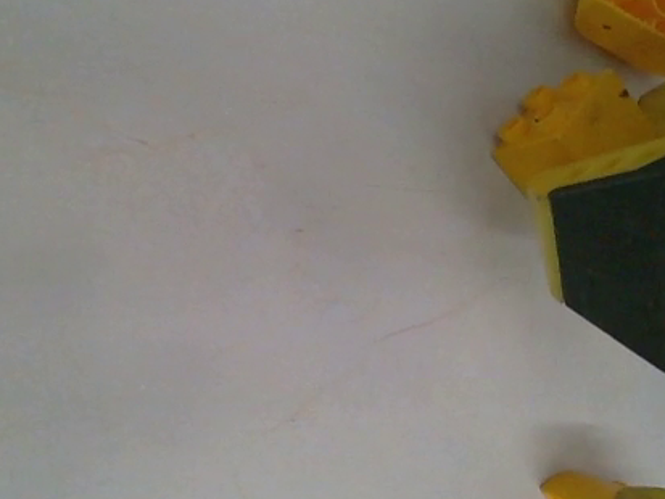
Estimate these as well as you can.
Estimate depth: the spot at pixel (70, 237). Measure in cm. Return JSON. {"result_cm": 16.4}
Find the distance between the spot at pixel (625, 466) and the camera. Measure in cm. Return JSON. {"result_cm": 24.8}
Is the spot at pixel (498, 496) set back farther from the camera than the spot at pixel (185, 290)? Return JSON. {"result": true}
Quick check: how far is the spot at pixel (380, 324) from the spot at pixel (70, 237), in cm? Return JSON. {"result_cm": 9.8}
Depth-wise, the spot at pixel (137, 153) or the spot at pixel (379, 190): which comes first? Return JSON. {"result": "spot at pixel (137, 153)"}
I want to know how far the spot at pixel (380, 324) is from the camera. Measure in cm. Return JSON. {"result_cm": 20.4}
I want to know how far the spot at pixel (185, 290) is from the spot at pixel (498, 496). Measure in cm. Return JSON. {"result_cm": 13.2}
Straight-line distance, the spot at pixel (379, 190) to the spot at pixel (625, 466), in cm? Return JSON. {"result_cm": 14.7}
